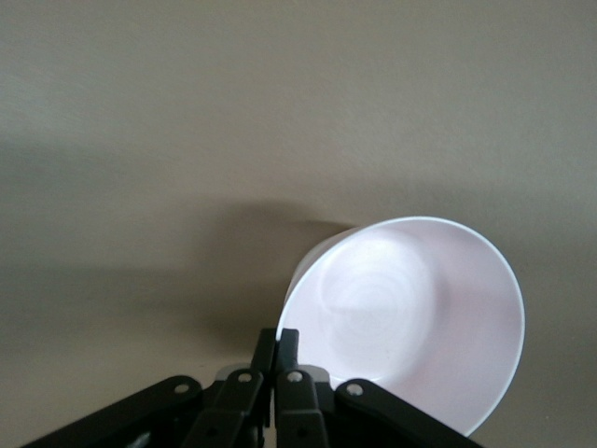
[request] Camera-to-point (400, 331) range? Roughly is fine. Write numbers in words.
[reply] twenty-two centimetres
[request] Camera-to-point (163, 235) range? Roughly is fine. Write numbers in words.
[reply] twenty-four centimetres
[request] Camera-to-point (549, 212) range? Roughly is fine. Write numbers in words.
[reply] twenty-nine centimetres
